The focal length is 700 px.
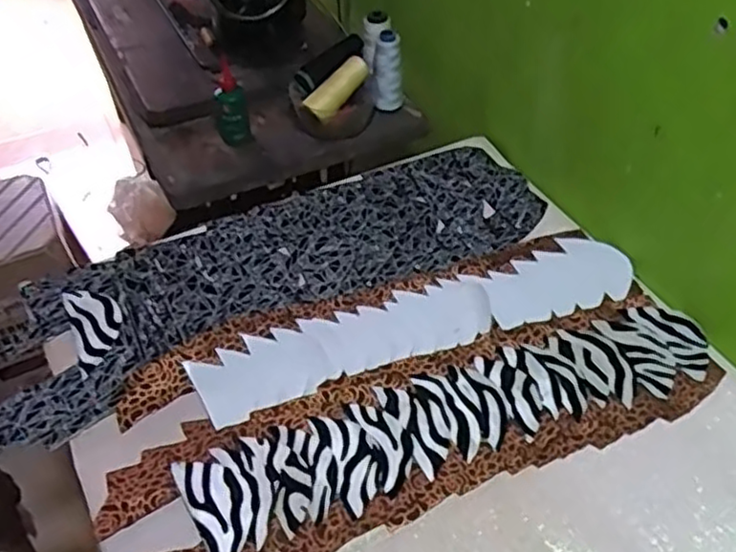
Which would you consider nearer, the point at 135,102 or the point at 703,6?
the point at 703,6

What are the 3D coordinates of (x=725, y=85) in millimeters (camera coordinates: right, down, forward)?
(310, -165, 605)

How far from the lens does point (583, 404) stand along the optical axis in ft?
2.166

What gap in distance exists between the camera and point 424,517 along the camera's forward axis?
59.3 cm

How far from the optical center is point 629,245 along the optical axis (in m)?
0.820

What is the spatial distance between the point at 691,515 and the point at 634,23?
0.460 m

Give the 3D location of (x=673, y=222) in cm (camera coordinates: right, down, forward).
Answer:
(32.4, -5.6, 73.9)

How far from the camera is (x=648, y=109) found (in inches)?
27.08

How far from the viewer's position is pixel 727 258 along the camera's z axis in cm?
69.0

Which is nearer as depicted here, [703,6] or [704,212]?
[703,6]

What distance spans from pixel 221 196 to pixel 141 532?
492 millimetres

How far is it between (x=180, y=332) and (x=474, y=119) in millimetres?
526

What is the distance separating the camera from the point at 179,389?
2.264 ft

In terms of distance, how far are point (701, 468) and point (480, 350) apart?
0.734 feet

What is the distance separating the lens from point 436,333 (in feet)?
2.360

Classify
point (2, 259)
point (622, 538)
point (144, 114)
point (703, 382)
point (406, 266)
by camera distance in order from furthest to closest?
point (2, 259) → point (144, 114) → point (406, 266) → point (703, 382) → point (622, 538)

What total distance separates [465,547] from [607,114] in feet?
1.559

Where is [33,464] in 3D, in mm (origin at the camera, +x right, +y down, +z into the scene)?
(-614, 347, 1281)

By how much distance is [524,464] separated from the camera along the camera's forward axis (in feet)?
2.045

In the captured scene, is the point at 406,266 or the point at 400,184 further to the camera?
the point at 400,184

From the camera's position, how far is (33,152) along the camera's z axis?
8.397 feet

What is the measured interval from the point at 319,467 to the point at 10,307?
41.10 inches

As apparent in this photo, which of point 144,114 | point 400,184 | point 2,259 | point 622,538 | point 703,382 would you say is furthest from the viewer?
point 2,259
